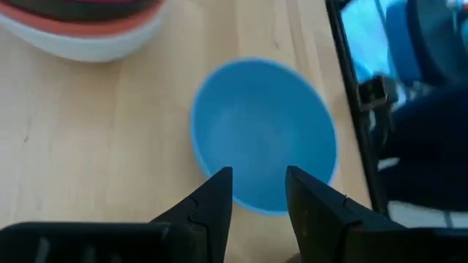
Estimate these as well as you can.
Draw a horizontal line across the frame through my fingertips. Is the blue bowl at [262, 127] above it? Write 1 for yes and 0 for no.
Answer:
1
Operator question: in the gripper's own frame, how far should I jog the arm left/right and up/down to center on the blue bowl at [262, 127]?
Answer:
0.021 meters right, then 0.037 meters down
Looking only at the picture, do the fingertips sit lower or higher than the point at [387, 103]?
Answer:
lower
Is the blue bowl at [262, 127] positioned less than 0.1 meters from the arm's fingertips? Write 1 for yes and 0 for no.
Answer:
0
